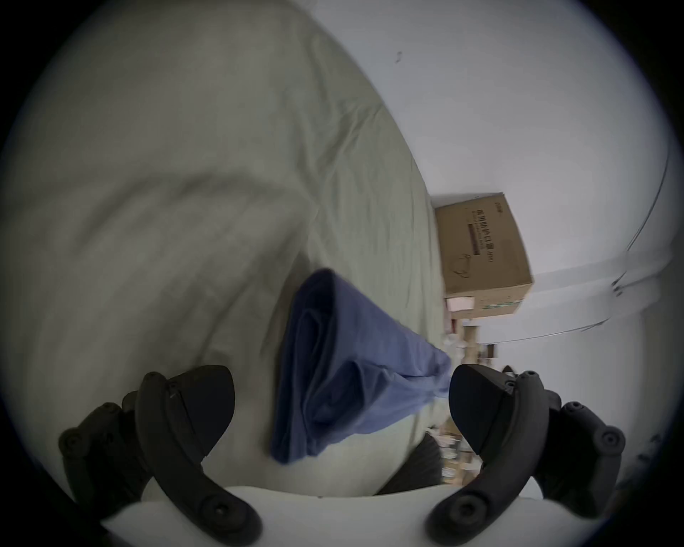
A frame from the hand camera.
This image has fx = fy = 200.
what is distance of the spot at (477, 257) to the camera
94.5 cm
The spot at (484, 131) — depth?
63.3 cm
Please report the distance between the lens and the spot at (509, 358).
222.9 cm
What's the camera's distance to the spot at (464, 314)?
113.7 cm
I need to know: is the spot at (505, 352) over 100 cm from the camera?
Yes
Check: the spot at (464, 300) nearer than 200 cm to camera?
Yes
